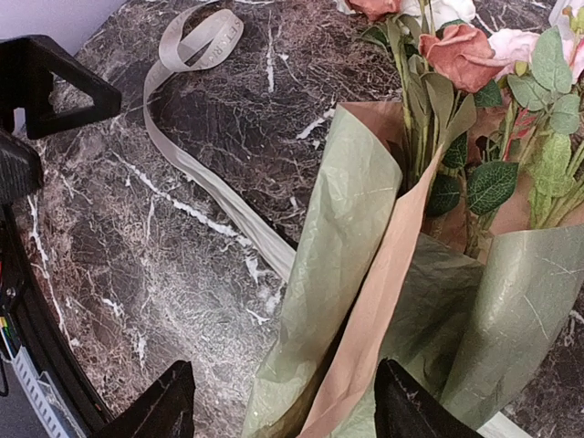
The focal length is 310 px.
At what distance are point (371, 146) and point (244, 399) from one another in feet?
0.623

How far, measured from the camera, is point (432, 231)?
0.185 metres

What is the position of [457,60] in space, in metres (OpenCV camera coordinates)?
(0.092, -0.084, 0.133)

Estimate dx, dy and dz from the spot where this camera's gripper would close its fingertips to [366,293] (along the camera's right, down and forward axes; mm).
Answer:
(35, -20, 37)

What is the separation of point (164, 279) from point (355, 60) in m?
0.245

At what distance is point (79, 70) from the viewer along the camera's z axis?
132mm

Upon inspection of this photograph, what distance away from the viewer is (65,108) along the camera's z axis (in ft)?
1.118

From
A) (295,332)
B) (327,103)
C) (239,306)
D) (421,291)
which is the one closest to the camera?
(295,332)

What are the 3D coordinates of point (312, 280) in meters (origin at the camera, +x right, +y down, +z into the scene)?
(0.012, 0.026, 0.132)

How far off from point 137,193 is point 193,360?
6.12 inches

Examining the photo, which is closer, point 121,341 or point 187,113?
point 121,341

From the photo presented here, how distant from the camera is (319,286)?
5.20 inches

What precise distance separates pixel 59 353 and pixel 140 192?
0.651ft

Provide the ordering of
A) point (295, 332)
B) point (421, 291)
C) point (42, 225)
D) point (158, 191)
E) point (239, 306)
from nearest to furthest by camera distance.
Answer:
point (295, 332) < point (421, 291) < point (239, 306) < point (158, 191) < point (42, 225)

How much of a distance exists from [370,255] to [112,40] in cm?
44.7

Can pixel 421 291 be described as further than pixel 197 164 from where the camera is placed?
No

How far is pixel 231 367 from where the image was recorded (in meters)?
0.210

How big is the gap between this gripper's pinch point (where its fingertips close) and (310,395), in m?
0.056

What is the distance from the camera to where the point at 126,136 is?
28.8 cm

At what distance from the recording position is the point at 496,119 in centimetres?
18.3

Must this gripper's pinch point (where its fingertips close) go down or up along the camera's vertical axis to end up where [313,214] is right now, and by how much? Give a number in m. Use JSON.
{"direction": "up", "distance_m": 0.054}

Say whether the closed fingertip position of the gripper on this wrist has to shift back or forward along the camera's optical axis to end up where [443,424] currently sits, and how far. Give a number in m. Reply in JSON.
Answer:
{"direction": "back", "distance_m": 0.039}

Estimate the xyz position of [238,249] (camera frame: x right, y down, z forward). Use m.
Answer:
(-0.033, 0.022, 0.230)

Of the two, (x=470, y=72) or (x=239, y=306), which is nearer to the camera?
(x=470, y=72)

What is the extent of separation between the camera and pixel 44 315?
268 mm

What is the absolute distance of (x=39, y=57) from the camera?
0.123m

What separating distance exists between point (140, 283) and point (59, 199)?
167mm
